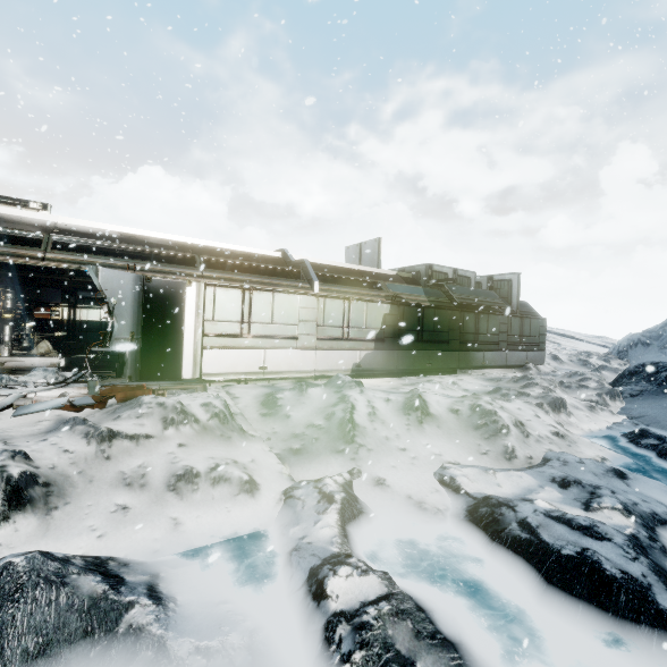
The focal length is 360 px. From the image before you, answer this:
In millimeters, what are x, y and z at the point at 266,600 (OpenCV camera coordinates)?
(-733, 2896, 4009)

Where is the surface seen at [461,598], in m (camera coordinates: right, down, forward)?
(1.45, 3.00, 4.18)

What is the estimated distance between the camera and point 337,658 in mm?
3062

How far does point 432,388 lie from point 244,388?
598cm

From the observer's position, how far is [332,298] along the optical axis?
12304mm

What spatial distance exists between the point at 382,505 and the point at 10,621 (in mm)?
4444

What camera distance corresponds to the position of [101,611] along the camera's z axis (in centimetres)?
328

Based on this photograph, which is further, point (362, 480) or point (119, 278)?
point (119, 278)

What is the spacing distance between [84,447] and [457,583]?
215 inches

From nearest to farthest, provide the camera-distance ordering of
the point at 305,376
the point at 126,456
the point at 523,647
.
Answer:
the point at 523,647
the point at 126,456
the point at 305,376

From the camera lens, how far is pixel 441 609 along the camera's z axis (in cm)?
385

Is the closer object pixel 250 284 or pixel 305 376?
pixel 250 284

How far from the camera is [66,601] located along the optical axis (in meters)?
3.24

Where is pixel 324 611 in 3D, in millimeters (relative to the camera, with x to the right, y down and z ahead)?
(-81, 2648, 3519)

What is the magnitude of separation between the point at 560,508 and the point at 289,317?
8.27 metres

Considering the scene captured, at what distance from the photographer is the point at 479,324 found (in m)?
16.6

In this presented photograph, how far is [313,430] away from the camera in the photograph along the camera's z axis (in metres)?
7.74

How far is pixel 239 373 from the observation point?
1068cm

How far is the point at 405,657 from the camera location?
9.85ft

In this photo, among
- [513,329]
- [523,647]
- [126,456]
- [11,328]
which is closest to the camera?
[523,647]

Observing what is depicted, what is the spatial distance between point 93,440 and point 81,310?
12.5 meters

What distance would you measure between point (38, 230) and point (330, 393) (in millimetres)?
9097

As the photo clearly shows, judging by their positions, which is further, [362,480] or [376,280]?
[376,280]
